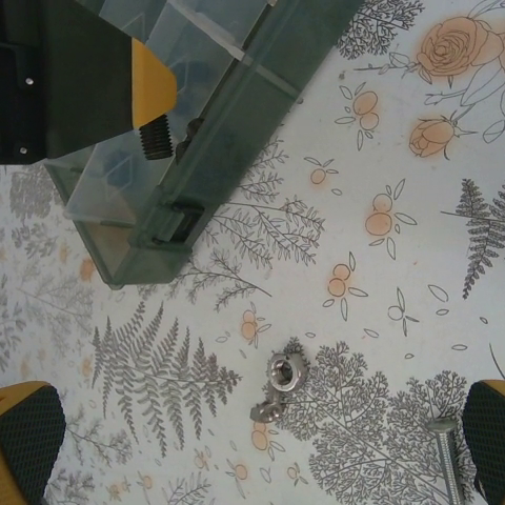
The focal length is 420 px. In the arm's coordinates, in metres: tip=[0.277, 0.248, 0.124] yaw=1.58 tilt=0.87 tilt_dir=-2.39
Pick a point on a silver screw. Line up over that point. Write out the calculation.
Silver screw: pixel (445, 458)
Spot straight below the gripper: (425, 357)
Offset right in the picture ≈ 0.007 m
Offset up in the picture ≈ -0.039 m
Picture right, in the arm's axes = (cos(yaw), sin(yaw)) = (cos(1.58), sin(1.58)) = (-0.009, 1.000)
Picture up, in the arm's axes = (-sin(yaw), cos(yaw)) = (-1.000, -0.009)
Move = offset right · picture right + offset up · picture up = 0.007 · (-0.009, 1.000) + (-0.039) · (-1.000, -0.009) = (0.039, 0.007) m
Target = tip + move = (0.277, 0.248) + (0.039, 0.007) = (0.316, 0.255) m
Distance to move = √(0.039² + 0.007²) = 0.040 m
Already lined up (within 0.02 m)? 0.040 ≥ 0.02, so no
